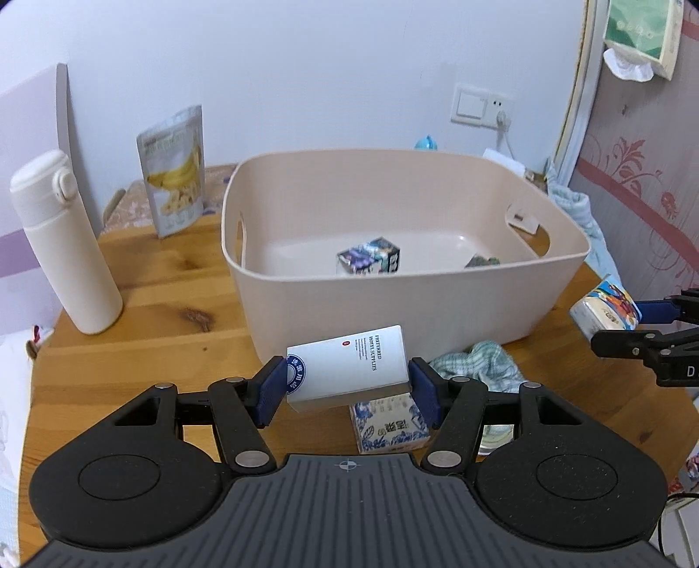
**How far back from the lens is the green checked cloth located at (475, 364)? Tell me briefly.**
Approximately 21.9 cm.

**So how far is the banana snack bag located at (172, 181) from the tissue pack located at (604, 308)? Tell me briefly.**
Around 46.6 cm, point to point.

**Depth estimate for point (158, 351), please. Tell me briefly.**
The depth is 25.6 cm.

**In this picture, how far from the camera is the banana snack bag located at (172, 181)? Tell me briefly.**
Somewhere near 35.5 cm.

**So how far away from us is the small dark printed box located at (368, 257) in this picture? Tell me briefly.**
Maybe 25.9 cm.

